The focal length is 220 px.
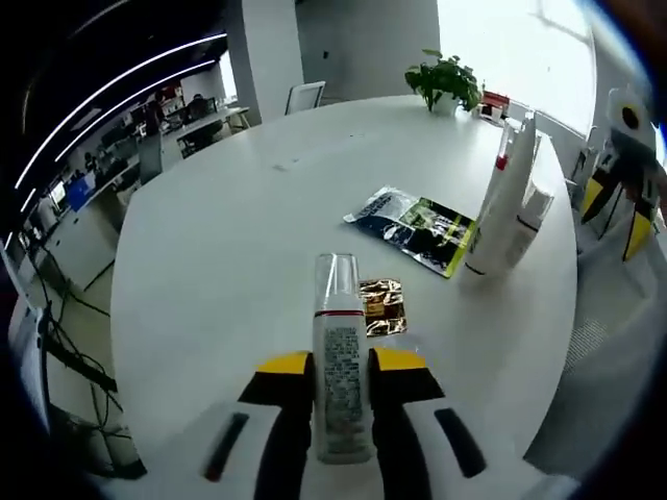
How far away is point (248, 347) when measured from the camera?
0.186 meters

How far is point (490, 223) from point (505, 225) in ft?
0.046

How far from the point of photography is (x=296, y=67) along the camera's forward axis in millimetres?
2051

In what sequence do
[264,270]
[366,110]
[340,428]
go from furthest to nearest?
[366,110] > [264,270] > [340,428]

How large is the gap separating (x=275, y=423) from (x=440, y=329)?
0.578 ft

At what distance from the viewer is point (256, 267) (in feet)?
0.842

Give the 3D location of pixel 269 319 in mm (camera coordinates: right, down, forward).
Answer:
(-69, 70, 207)

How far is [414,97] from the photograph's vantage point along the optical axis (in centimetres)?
122.3

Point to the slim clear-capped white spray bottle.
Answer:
(340, 364)

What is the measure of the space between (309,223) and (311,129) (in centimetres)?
50.3

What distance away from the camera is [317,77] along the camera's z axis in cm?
255.9

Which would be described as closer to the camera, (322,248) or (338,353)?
(338,353)

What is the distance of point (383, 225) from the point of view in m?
0.284

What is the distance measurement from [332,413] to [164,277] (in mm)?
316

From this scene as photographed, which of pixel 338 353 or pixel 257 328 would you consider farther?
pixel 257 328

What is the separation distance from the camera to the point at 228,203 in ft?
1.216

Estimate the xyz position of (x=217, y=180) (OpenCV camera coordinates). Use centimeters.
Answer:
(-29.2, -16.7, 45.8)

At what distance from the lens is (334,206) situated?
0.327 meters
